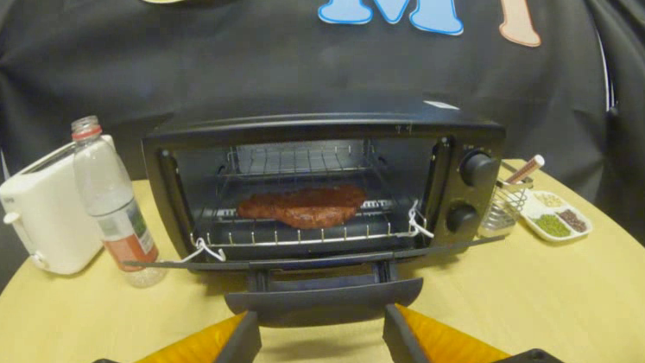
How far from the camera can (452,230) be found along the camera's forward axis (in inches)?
10.47

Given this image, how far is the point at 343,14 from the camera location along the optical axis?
1.530 ft

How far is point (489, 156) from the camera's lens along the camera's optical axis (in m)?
0.235

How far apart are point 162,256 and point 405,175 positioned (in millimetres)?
337

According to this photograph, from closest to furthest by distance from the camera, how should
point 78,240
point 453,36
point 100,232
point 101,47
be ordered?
point 100,232, point 78,240, point 101,47, point 453,36

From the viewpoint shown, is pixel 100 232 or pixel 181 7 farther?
pixel 181 7

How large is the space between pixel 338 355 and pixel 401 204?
8.34 inches

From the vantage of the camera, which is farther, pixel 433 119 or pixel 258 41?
pixel 258 41

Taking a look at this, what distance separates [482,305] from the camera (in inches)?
9.39

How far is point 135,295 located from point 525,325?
1.482 ft

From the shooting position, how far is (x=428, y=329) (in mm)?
106

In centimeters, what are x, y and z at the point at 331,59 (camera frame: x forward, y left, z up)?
(51.3, -2.1, 28.3)

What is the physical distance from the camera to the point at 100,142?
20.4 cm

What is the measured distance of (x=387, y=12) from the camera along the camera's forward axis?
47.4 cm

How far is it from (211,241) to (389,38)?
1.778ft

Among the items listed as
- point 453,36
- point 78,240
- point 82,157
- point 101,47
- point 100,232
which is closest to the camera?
point 82,157

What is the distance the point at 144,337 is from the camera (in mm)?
197

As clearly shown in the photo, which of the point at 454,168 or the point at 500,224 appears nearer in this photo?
the point at 454,168

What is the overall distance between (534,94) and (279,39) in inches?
28.33

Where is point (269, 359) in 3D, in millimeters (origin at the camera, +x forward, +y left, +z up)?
(195, 45, -179)

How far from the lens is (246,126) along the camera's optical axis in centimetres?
20.8

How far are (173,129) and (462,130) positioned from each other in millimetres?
254

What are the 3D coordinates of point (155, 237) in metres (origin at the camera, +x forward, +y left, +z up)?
(0.353, 0.250, -0.093)
